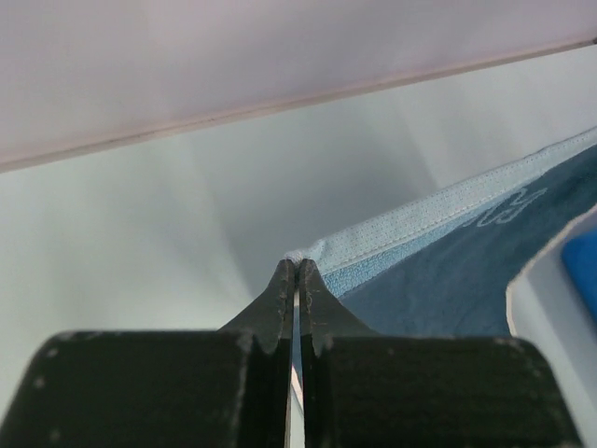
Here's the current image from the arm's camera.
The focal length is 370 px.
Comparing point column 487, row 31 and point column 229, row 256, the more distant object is point column 487, row 31.
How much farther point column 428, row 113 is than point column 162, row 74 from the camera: 177 millimetres.
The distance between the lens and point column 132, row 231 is 340 millimetres.
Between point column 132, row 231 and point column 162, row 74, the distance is 143 millimetres.
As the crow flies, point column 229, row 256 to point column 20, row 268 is 177 millimetres.
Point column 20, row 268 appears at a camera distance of 308 millimetres.
